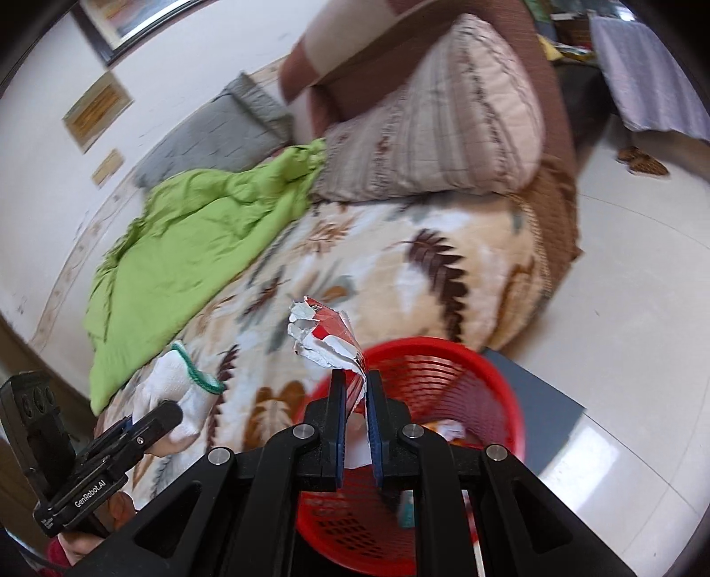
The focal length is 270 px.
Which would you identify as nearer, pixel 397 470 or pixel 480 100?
pixel 397 470

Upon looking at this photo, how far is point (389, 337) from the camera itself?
293 millimetres

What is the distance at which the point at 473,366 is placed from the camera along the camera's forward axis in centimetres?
20.1

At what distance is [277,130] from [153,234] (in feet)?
2.042

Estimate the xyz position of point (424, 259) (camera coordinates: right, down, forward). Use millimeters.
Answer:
(92, -59, 326)

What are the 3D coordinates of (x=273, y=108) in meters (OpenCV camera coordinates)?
(-0.282, -0.722, 0.774)

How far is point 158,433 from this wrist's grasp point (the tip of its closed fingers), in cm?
13.3

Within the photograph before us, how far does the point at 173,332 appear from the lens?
70.1 cm

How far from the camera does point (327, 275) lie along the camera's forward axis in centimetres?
42.2

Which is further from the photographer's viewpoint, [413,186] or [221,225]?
[221,225]

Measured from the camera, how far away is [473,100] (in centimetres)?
24.4

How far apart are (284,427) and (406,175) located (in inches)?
15.73

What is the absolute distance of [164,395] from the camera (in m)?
0.145

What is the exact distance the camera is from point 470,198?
0.349m

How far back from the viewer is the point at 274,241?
2.356ft

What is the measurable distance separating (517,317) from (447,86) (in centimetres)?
36.7

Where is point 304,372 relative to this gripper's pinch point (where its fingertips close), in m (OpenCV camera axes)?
(-0.056, 0.041, 0.185)

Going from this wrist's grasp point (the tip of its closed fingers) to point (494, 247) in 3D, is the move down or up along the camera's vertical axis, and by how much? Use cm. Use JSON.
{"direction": "up", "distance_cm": 11.1}

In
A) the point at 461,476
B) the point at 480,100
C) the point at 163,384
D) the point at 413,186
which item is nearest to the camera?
the point at 461,476

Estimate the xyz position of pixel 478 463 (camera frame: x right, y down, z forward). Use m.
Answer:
(0.040, 0.049, 0.068)

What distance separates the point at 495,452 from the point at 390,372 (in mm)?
208

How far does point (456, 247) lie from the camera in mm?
314

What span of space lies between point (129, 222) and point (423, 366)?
1260mm

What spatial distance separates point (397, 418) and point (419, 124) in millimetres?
427

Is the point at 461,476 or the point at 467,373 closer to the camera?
the point at 461,476

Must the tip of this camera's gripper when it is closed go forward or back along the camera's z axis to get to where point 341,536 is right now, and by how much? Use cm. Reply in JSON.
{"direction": "forward", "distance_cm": 4.4}

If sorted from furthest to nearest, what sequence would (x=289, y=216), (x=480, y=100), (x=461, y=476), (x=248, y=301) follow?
(x=289, y=216)
(x=248, y=301)
(x=480, y=100)
(x=461, y=476)
